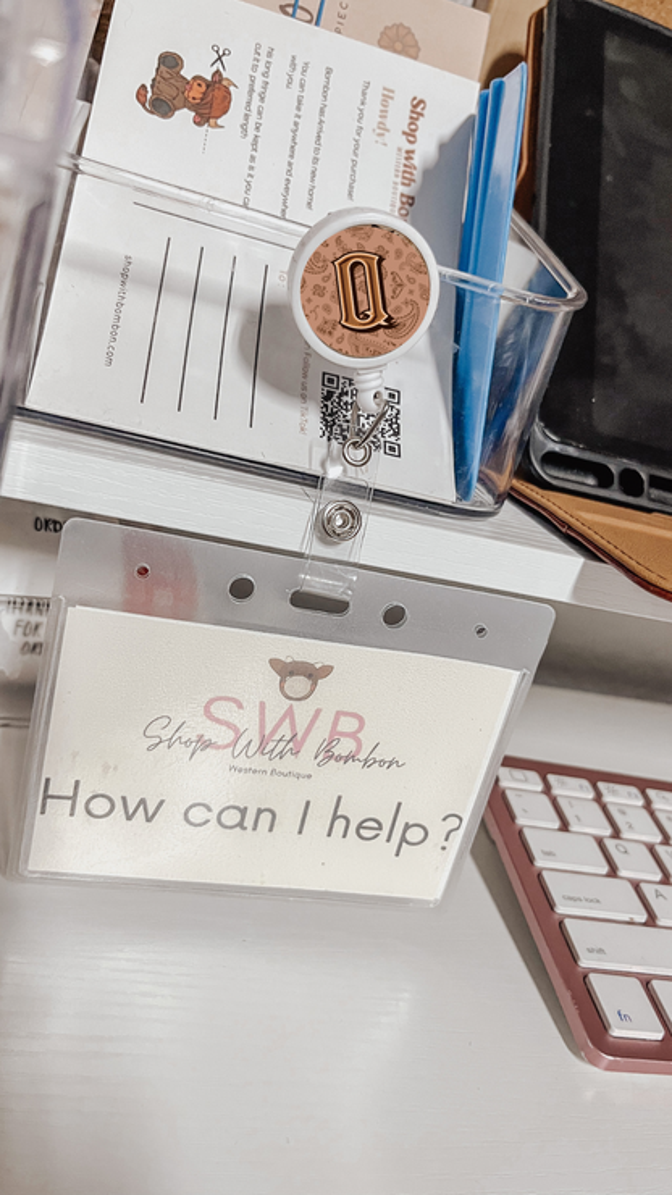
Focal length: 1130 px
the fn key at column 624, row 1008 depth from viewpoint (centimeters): 25.9
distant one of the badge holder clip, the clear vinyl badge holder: clear vinyl badge holder
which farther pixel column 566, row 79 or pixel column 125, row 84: pixel column 566, row 79
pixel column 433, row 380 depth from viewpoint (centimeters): 24.3
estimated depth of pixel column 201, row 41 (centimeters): 24.2
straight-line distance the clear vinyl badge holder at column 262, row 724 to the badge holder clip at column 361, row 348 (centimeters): 8.8
